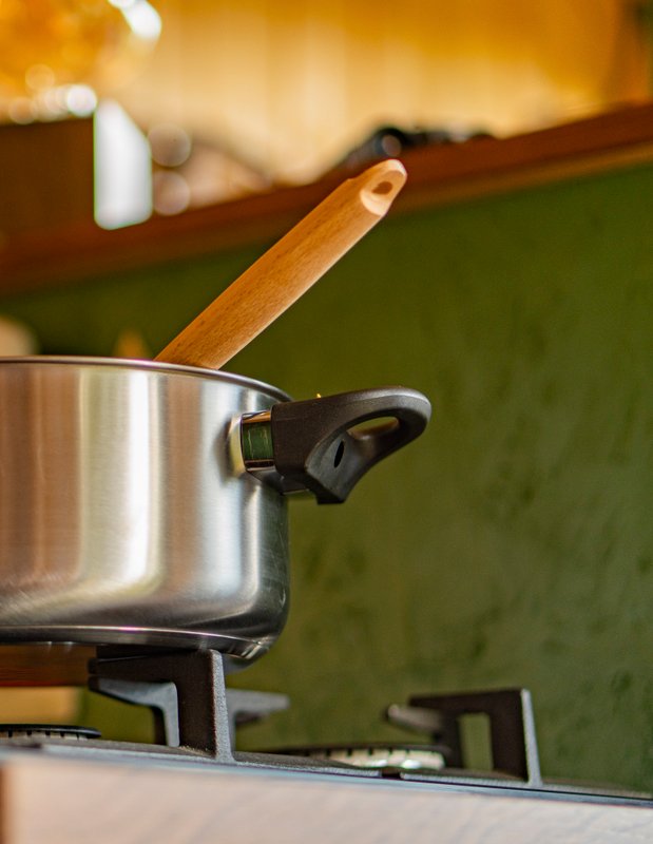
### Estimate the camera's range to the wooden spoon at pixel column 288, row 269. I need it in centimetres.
75.3 centimetres.

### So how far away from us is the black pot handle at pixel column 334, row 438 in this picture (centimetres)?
73.8 centimetres.

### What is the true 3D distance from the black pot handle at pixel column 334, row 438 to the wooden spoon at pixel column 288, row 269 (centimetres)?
7.0 centimetres.

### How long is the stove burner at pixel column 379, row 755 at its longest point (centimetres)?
6.5 centimetres.

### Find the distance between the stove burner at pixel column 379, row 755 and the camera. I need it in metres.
0.808 metres.

